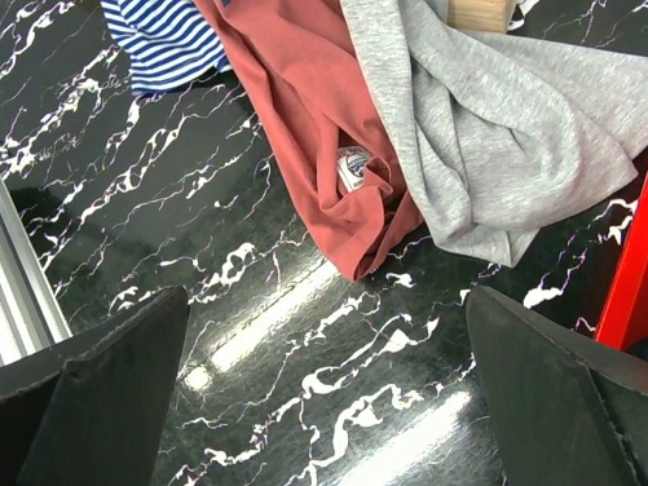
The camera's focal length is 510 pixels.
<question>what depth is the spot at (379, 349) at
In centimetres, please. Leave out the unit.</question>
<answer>39.6</answer>
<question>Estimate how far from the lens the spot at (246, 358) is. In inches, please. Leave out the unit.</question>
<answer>17.0</answer>
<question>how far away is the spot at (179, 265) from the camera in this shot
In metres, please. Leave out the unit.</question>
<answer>0.477</answer>
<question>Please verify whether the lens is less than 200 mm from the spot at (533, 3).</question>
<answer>Nope</answer>
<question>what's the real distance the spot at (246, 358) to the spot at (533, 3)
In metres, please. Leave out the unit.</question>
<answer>0.387</answer>
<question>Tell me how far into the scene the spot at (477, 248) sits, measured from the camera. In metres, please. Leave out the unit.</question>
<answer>0.374</answer>
